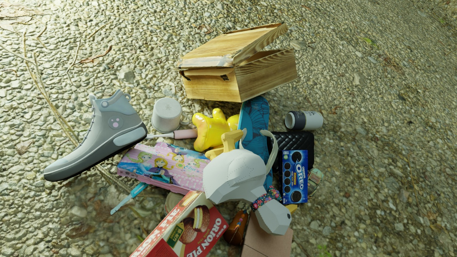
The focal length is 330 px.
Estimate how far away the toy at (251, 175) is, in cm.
77.5
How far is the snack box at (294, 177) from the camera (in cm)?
92.1
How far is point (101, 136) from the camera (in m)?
0.742
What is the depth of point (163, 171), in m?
0.837
